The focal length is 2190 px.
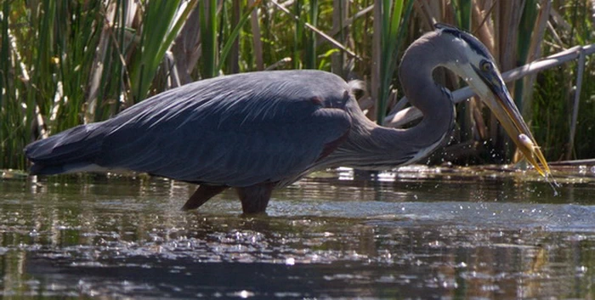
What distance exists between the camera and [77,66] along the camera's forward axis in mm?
13656

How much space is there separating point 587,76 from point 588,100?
38 centimetres

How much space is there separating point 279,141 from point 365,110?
441 centimetres

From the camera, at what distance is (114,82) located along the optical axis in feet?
45.3

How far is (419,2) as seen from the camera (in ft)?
51.3

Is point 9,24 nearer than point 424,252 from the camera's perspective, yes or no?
No

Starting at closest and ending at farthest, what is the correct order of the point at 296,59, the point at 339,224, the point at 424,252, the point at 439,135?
the point at 424,252 → the point at 339,224 → the point at 439,135 → the point at 296,59

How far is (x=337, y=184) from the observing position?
14.4m

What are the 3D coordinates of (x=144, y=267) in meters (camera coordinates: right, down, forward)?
(-0.52, 0.40, 7.43)

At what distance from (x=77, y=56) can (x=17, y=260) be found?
240 inches

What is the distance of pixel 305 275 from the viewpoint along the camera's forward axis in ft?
23.7

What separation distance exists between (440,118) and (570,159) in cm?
417

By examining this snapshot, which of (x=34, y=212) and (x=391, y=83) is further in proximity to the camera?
(x=391, y=83)

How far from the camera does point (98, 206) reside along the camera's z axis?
11094mm

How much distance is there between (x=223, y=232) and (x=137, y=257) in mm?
1668

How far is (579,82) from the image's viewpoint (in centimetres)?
1530

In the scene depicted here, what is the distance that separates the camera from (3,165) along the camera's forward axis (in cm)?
1400

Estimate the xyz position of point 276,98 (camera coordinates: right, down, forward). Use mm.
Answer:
(-108, -269, 11367)

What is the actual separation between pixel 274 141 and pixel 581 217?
5.50 feet

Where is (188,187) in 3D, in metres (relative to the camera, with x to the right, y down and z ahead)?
(-0.72, 0.24, 14.37)

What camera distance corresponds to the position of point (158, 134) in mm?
11258

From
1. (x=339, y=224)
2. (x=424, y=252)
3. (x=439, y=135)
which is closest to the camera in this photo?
(x=424, y=252)
